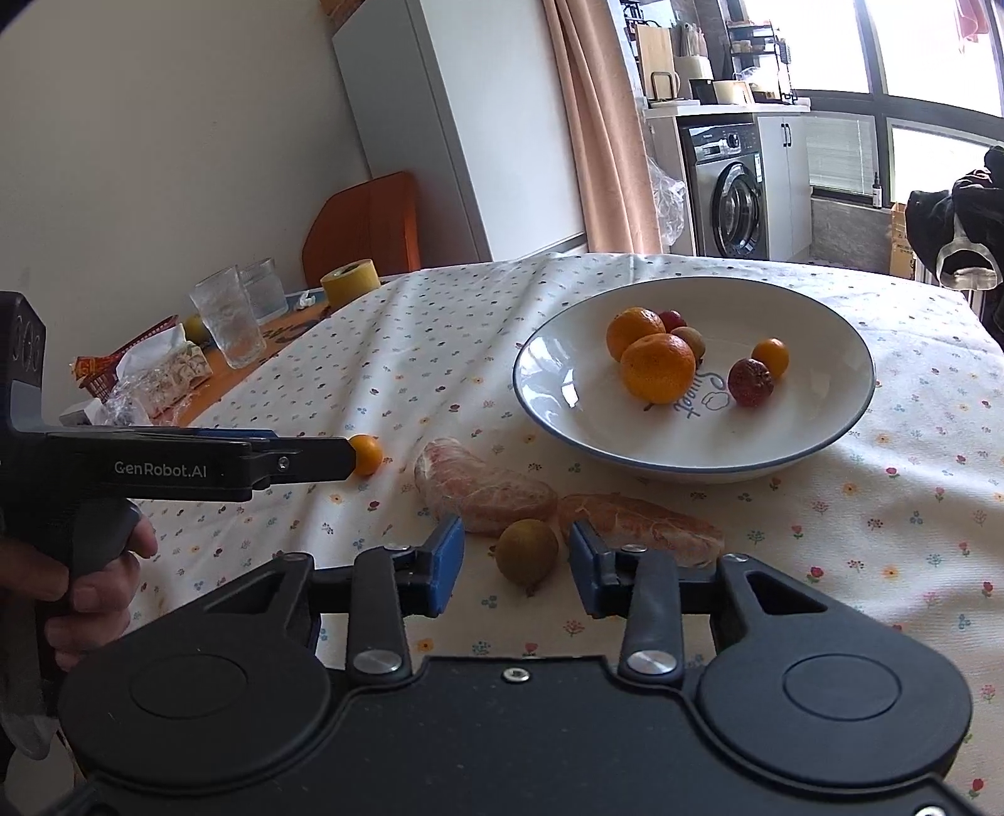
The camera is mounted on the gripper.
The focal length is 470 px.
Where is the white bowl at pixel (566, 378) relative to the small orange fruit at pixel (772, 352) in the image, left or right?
left
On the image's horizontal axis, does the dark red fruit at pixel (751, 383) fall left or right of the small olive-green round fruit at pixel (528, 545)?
right
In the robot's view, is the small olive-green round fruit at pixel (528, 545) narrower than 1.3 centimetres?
no
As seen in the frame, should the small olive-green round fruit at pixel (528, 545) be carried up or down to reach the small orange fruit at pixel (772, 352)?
up
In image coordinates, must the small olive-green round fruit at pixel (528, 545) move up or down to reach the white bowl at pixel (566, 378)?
up
